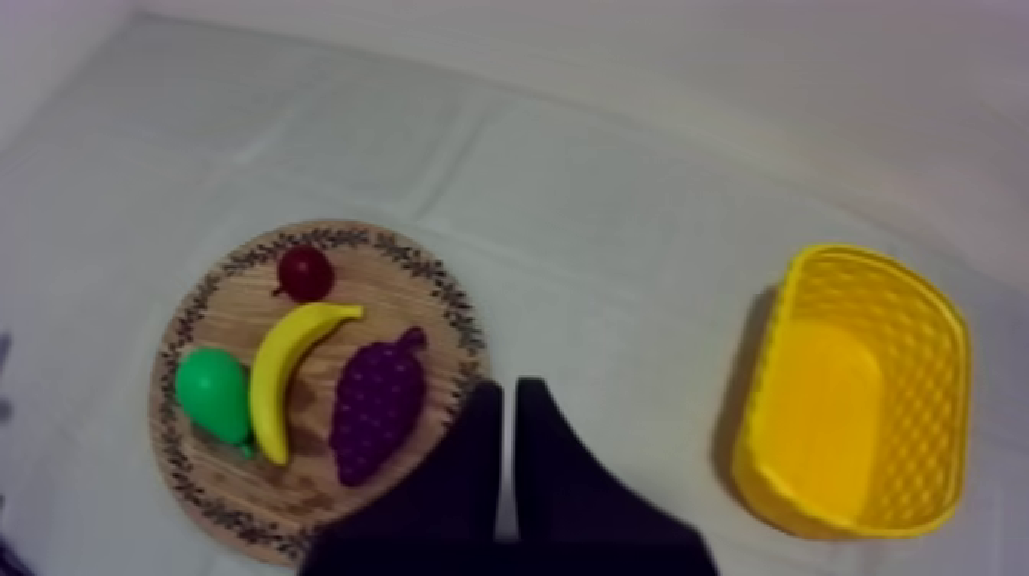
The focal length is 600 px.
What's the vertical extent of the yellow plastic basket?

Around 110 millimetres

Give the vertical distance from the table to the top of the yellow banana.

Around 38 millimetres

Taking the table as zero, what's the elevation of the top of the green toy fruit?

Around 58 millimetres

